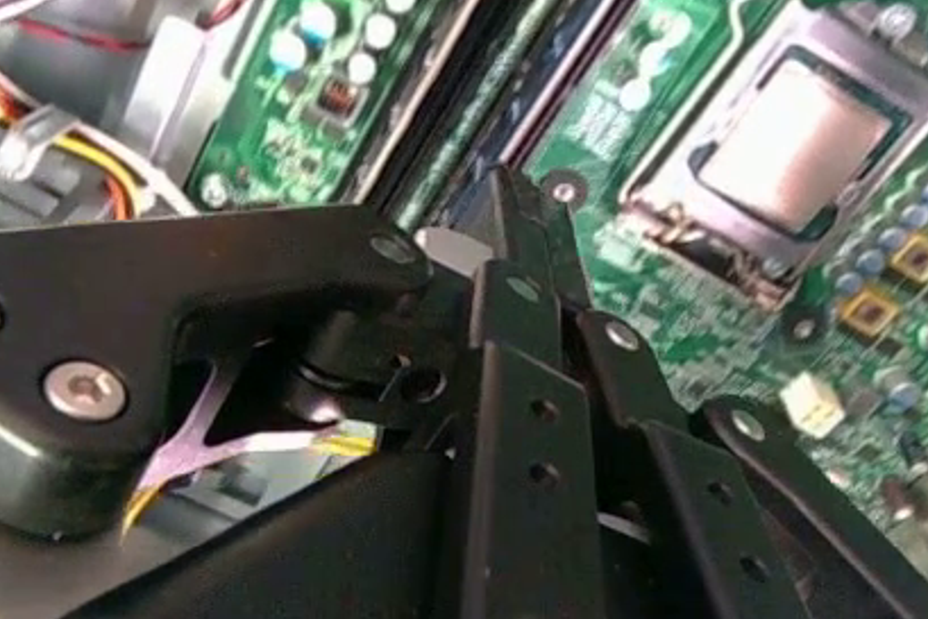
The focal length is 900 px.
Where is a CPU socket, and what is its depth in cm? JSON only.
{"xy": [754, 180], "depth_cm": 20.9}
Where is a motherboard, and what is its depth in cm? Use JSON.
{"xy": [861, 157], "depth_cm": 20.4}
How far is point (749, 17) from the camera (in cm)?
19.4
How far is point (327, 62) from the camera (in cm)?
20.4
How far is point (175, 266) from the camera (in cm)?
9.5
